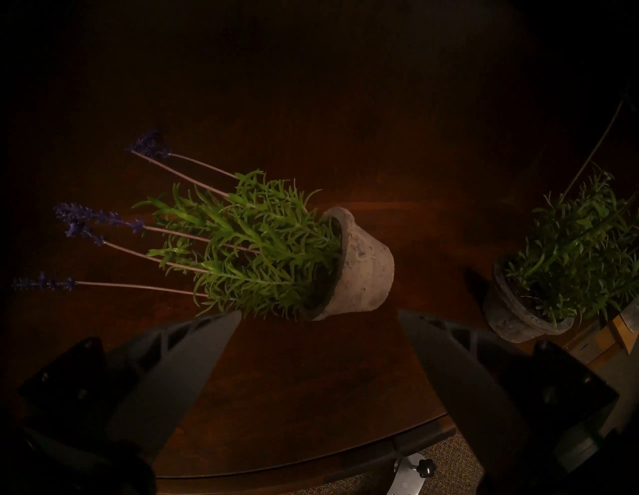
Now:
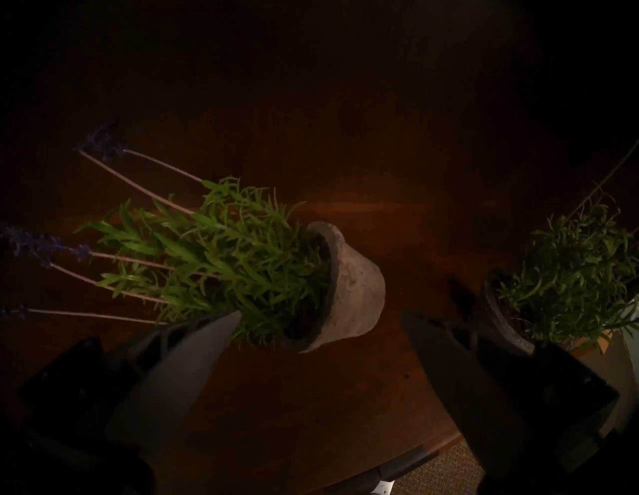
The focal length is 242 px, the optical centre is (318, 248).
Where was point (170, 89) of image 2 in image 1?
[206, 103]
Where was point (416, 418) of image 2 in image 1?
[431, 392]
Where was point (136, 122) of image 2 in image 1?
[177, 131]
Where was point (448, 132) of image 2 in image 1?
[456, 130]
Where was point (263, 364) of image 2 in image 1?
[285, 335]
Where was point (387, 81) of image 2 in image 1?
[392, 87]
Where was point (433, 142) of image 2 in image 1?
[442, 140]
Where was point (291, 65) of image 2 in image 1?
[306, 79]
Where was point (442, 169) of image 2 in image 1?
[453, 166]
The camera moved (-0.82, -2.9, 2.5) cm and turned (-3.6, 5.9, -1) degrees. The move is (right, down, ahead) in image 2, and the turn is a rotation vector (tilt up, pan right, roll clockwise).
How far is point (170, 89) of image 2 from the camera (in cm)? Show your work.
Same point in image 1: (206, 103)
Lens distortion: too large to triangulate
Estimated depth: about 17.4 cm
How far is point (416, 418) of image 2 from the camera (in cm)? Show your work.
Same point in image 1: (431, 392)
Lens distortion: too large to triangulate
Estimated depth: about 18.3 cm
